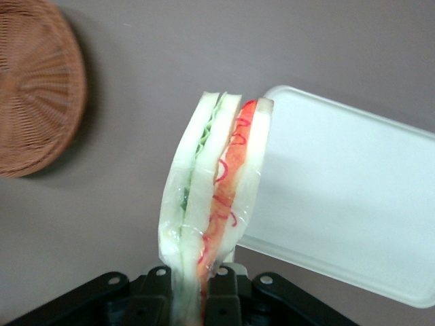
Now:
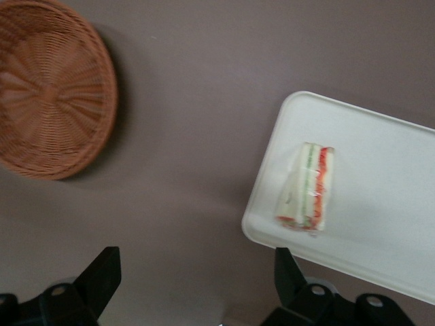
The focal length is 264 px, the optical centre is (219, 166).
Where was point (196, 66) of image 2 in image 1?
[172, 57]
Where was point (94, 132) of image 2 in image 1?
[61, 125]
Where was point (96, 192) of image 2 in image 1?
[64, 191]
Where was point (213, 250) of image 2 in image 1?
hidden
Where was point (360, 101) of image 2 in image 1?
[342, 98]
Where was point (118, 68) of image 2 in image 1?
[88, 57]
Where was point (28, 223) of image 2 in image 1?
out of view
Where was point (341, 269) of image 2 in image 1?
[322, 271]
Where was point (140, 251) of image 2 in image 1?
[112, 254]
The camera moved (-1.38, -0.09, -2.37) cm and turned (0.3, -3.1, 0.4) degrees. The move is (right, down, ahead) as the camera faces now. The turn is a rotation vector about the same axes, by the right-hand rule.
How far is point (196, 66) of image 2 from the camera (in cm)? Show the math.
In image 1: (172, 57)
Lens distortion: small
Without the rotation = (172, 57) rotated by (-0.3, 3.1, -0.4) degrees = (186, 60)
Shift in x = 186 − 196 = -10 px
Pixels from centre = 186 − 219 = -33 px
Depth = (focal length × move right − pixels from centre × move ahead) / shift = (264 × (-1.38) − (-33) × (-2.37)) / (-10) = (-364.32 − 78.21) / (-10) = -442.53 / (-10) = 44.3 cm
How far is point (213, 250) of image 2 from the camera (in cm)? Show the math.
In image 1: hidden, so can't triangulate
Estimated depth ≈ 48.6 cm
